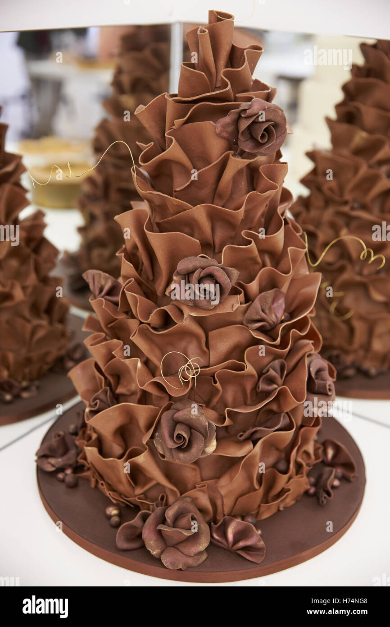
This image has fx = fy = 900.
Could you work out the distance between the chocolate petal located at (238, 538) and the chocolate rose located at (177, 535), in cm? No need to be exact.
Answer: Roughly 6cm in a straight line.
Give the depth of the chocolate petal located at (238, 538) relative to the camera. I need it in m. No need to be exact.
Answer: Close to 0.89m.
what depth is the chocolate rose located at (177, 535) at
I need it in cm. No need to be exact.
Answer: I'd say 87cm.
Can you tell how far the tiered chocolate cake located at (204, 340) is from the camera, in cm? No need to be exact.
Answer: 88cm.
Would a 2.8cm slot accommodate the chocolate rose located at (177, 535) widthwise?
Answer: nope
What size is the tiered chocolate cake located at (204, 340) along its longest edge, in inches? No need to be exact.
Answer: Somewhere around 22in.
